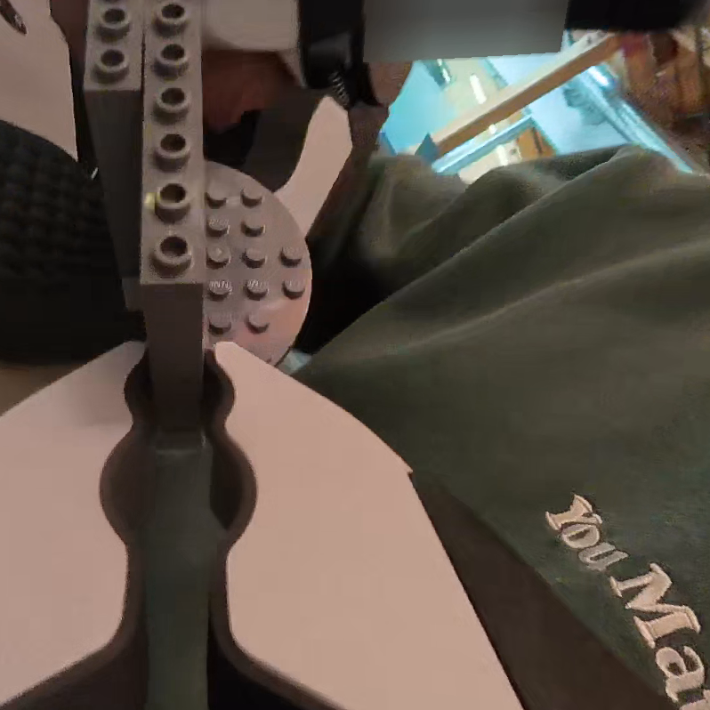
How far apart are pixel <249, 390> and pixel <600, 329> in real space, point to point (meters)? 0.234
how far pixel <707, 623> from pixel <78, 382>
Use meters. 0.196
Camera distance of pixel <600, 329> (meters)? 0.317
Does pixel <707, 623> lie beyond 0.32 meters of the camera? no
